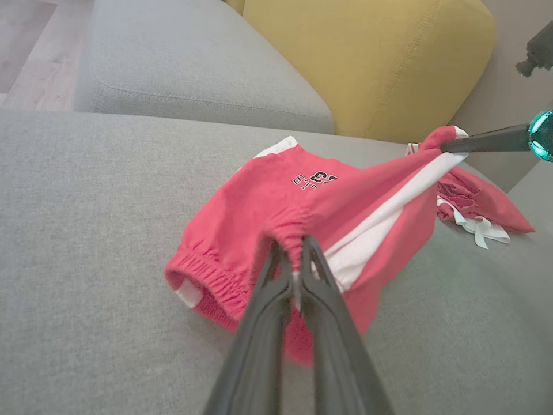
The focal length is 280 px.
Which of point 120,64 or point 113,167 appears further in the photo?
point 120,64

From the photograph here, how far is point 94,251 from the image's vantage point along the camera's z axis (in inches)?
8.63

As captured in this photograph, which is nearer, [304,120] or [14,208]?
[14,208]

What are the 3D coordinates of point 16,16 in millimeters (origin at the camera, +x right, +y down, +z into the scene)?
(-1317, -971, 1450)

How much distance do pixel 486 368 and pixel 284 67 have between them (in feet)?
2.72

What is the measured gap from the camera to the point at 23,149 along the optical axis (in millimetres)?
284

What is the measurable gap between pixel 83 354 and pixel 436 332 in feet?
0.95

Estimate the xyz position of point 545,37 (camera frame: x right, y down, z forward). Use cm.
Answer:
(23.8, -15.1, 22.8)

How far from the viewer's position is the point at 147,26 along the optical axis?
709mm

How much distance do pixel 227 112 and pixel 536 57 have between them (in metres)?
0.50

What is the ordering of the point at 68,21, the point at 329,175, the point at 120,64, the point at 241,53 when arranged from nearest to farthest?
the point at 329,175 < the point at 120,64 < the point at 241,53 < the point at 68,21

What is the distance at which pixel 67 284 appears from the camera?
0.20 m

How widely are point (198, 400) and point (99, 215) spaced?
6.62 inches

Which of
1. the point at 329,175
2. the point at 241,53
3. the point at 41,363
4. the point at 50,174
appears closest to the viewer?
the point at 41,363

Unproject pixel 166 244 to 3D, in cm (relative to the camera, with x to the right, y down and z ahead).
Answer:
(-9.2, 3.1, 24.1)

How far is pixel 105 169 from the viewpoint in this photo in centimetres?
28.9

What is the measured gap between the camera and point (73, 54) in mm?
1300

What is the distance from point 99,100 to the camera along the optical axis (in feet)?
1.69

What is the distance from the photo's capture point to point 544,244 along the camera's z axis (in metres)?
0.46

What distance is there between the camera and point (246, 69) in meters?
0.69

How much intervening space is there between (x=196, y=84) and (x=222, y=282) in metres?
0.51

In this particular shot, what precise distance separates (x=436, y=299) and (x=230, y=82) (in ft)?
1.86

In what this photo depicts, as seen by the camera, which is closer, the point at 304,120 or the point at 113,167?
the point at 113,167
